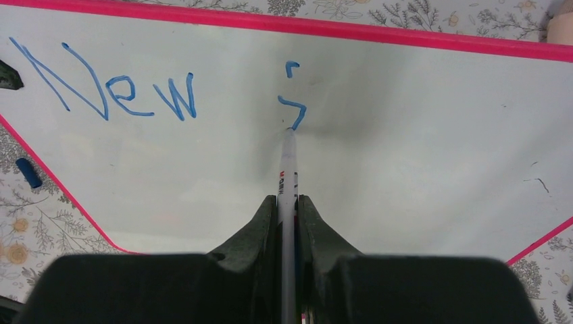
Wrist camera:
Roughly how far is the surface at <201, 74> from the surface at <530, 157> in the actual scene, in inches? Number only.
7.7
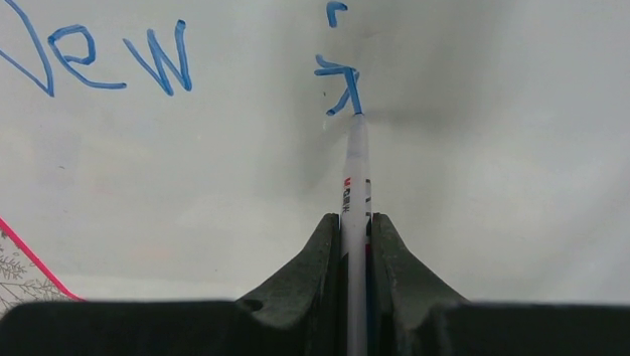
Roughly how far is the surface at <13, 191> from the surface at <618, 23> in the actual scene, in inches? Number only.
11.7
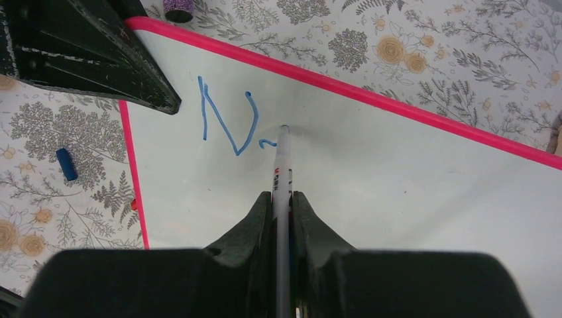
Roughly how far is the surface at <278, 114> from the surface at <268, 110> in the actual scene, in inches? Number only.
0.2
